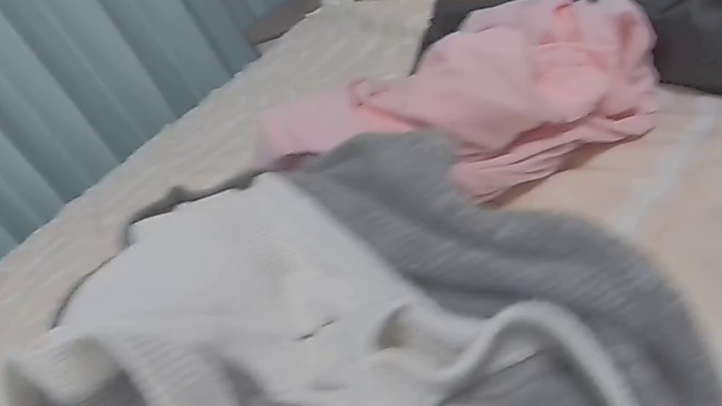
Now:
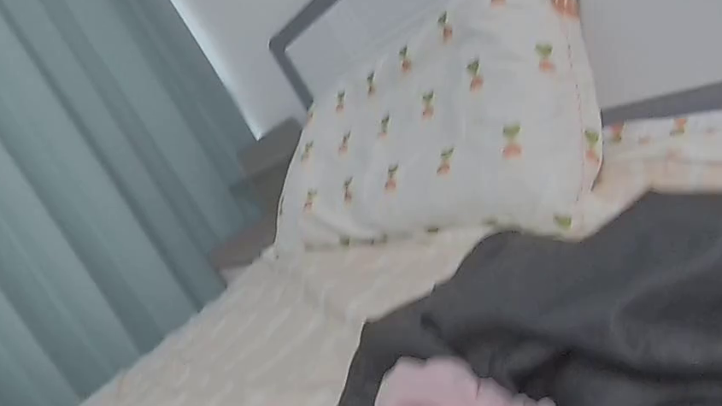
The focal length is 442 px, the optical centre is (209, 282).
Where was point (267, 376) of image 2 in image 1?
[330, 80]
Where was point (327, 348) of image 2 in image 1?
[390, 53]
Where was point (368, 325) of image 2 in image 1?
[440, 2]
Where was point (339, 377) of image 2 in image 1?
[406, 64]
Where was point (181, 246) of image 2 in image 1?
[218, 19]
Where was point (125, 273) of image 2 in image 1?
[163, 42]
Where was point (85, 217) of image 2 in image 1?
out of view
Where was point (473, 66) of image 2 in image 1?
out of view
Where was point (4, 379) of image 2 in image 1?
[46, 150]
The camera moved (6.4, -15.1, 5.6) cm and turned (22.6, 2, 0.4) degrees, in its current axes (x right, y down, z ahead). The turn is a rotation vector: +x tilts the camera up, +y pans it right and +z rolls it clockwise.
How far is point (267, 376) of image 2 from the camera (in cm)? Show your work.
Same point in image 1: (330, 80)
Lens distortion: too large to triangulate
Depth by eye ≈ 53.2 cm
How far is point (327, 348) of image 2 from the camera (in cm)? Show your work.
Same point in image 1: (390, 53)
Lens distortion: too large to triangulate
Depth by eye ≈ 50.3 cm
